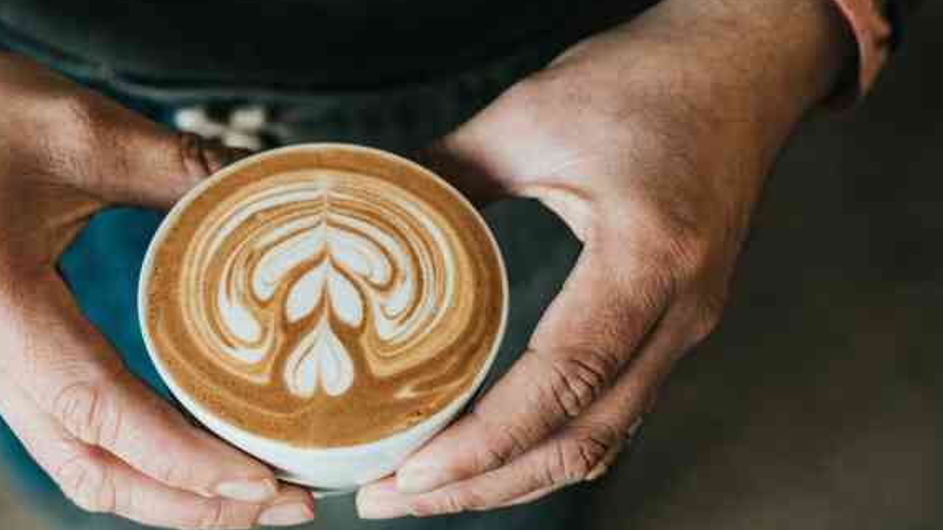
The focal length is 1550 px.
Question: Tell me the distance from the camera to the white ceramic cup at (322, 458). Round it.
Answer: 39 centimetres.

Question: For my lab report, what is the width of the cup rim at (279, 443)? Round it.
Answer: 10 centimetres.

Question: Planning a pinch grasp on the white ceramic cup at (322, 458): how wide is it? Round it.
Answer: 9 centimetres.

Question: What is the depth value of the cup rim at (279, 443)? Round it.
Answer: 39 centimetres.

